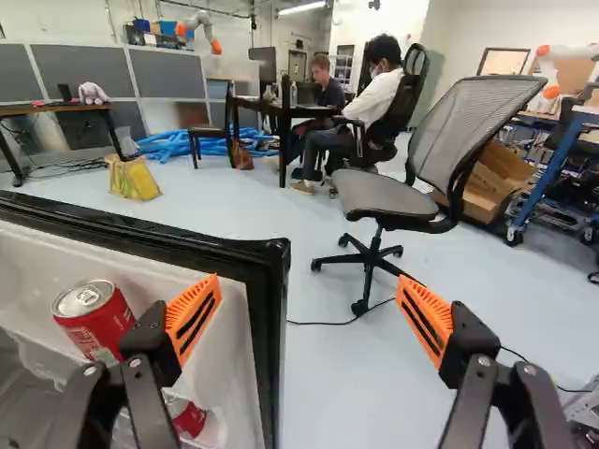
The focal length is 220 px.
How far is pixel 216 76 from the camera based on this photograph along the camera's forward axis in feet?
10.50

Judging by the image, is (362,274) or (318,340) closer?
(318,340)

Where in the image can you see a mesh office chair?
[389,192]

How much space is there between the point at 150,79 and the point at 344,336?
361.9cm

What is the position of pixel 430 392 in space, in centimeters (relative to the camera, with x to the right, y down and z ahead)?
(46.1, 60.6, 85.0)

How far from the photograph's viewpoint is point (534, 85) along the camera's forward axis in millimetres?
686

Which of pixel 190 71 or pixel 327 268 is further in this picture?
pixel 190 71

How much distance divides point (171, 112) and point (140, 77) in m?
0.48

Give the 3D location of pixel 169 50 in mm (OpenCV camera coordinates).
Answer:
(-1743, -2301, 2696)

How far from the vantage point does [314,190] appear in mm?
2337

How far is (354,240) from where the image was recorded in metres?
1.48

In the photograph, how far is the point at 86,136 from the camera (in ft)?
7.91

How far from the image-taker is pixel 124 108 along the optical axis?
2.64 metres

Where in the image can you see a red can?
(102, 324)

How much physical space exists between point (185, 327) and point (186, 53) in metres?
3.94

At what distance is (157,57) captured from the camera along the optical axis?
264.8 centimetres

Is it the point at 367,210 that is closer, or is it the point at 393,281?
the point at 367,210

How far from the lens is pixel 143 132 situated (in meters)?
2.88

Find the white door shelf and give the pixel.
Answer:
[27,266]

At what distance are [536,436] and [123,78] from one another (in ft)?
12.55
